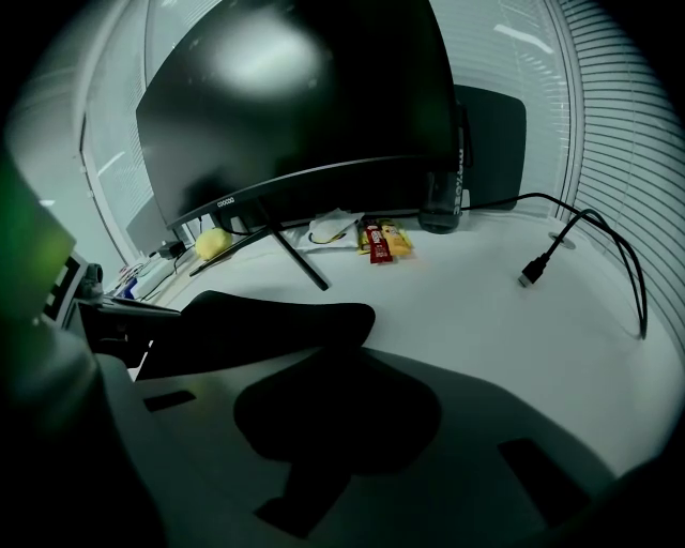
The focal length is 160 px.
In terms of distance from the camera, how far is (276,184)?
0.570 ft

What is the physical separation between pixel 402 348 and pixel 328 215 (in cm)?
22.9

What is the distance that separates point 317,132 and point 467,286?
223 mm

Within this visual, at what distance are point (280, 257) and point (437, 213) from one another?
26.2 cm

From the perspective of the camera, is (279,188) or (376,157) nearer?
(376,157)

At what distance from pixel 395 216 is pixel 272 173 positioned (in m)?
0.236

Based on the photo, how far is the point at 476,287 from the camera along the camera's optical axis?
14.3 cm

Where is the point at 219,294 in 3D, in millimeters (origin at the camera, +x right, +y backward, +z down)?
(-175, -192, 33)

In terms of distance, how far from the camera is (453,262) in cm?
17.8

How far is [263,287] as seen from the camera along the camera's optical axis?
20.2 centimetres

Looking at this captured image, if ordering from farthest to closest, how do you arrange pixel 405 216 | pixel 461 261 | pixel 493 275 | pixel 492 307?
pixel 405 216
pixel 461 261
pixel 493 275
pixel 492 307

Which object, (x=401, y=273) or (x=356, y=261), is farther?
(x=356, y=261)

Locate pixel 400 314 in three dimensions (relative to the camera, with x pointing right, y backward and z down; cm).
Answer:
(5.1, -14.0, 3.9)

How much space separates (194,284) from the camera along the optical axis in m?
0.246

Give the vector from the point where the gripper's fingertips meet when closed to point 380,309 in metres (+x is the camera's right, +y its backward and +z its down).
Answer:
(0.041, -0.041, -0.017)

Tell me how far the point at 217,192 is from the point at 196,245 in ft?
0.530

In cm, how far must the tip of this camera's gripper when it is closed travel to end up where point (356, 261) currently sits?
12.5

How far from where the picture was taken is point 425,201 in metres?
0.234

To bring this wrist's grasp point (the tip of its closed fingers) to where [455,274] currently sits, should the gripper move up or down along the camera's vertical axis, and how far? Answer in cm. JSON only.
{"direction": "up", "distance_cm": 4.9}

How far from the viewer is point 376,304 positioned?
0.503 feet

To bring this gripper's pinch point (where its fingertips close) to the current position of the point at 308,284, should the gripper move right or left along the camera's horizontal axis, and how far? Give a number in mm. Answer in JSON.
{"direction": "left", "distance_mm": 36}

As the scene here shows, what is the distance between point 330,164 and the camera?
0.149 metres

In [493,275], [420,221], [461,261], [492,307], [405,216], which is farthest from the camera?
[405,216]

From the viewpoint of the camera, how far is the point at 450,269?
0.171 m

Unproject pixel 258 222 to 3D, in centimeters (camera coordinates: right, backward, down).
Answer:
(-22.3, -37.9, -12.7)

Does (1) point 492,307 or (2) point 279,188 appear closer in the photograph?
(1) point 492,307

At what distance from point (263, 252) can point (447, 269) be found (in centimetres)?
28.7
